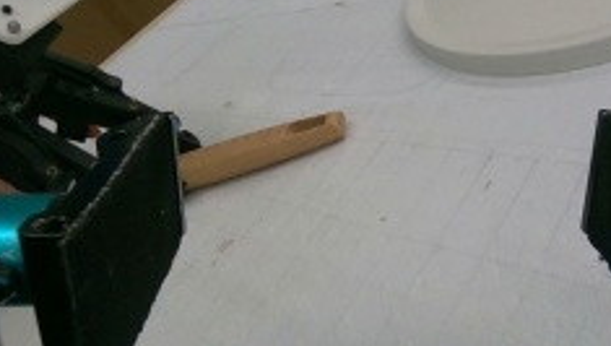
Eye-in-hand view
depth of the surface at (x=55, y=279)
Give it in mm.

Roughly 67 millimeters from the viewpoint.

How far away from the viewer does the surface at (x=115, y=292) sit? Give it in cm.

About 7.8 centimeters from the camera.

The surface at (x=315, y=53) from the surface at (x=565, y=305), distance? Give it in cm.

25.8 centimeters

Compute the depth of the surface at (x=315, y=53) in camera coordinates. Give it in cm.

38.4 centimeters, roughly.

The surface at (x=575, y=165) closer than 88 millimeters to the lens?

nope

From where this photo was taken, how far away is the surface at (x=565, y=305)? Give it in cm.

Looks like 16.8 centimeters.

